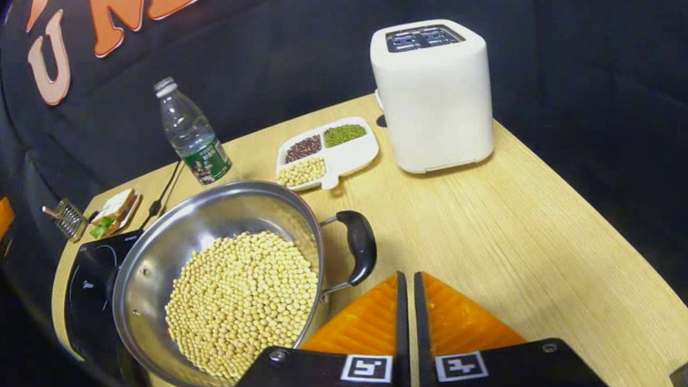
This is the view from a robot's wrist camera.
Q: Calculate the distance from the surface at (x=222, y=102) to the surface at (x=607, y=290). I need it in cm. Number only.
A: 74.6
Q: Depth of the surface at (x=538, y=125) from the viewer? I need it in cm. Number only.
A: 65.3
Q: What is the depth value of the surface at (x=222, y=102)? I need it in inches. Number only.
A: 24.0
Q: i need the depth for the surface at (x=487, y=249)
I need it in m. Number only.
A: 0.226
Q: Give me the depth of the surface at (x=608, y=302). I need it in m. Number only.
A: 0.136
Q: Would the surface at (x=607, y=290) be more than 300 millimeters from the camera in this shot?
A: No.
